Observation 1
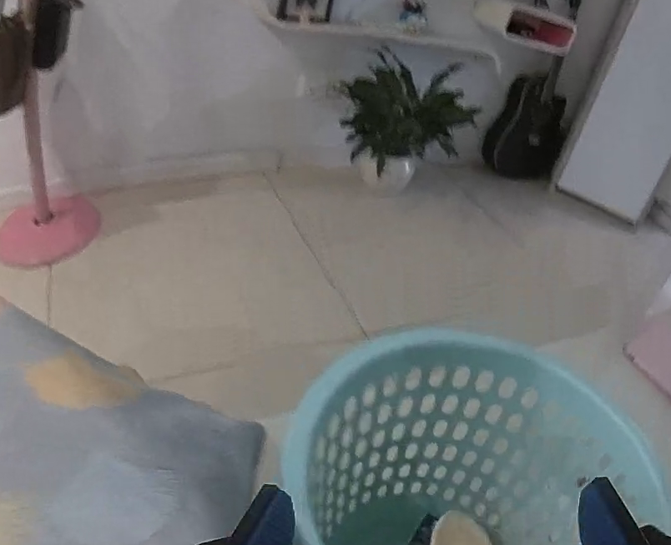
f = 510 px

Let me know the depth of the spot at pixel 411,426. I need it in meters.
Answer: 0.407 m
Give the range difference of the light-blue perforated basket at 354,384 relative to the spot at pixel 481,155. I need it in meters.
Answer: -1.926 m
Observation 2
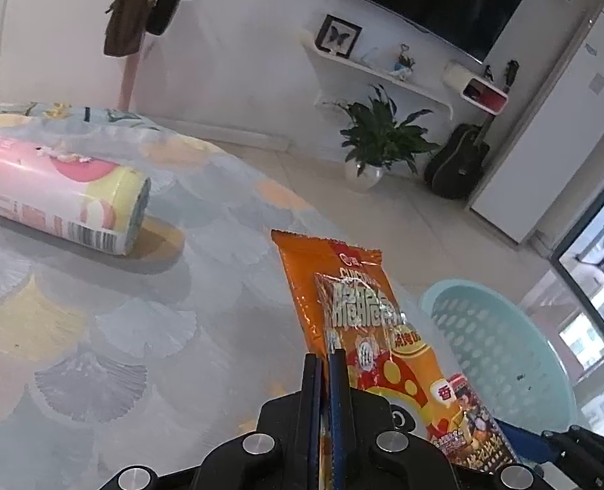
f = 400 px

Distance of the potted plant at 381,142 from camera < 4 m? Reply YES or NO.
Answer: YES
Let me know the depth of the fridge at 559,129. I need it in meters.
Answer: 1.940 m
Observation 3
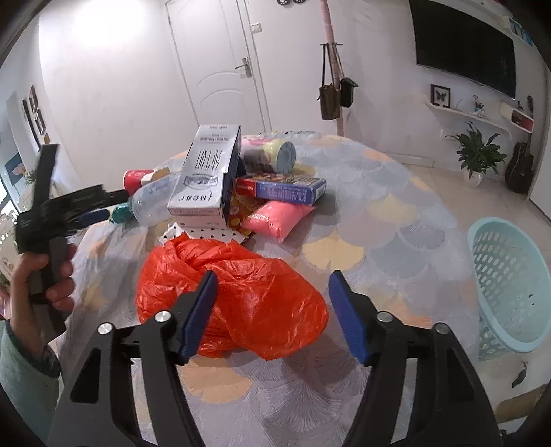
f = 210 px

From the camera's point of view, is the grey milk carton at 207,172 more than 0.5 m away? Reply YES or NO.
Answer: NO
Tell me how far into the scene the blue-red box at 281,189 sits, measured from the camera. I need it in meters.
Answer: 0.206 m
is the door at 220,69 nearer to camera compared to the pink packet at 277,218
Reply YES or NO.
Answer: NO
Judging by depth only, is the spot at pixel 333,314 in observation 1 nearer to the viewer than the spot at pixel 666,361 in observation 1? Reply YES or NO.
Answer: NO
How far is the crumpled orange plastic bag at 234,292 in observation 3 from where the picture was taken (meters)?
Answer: 0.109 m
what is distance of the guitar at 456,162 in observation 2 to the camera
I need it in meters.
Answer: 2.303 m
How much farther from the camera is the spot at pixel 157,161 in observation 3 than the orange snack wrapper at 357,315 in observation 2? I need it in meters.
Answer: 1.538 m
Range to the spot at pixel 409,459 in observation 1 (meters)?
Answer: 0.431 m
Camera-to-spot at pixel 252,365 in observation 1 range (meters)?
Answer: 1.158 m
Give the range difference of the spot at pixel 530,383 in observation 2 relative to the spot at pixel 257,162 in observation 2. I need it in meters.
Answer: -1.341 m
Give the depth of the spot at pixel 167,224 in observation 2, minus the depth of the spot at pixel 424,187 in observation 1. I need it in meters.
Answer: -1.751 m
